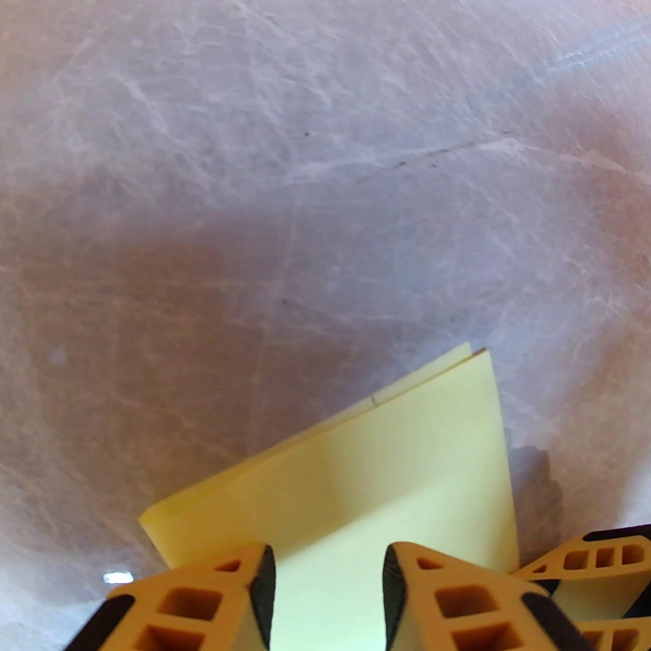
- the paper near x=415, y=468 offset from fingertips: right by 3.3 centimetres, up by 0.3 centimetres, forward by 1.9 centimetres
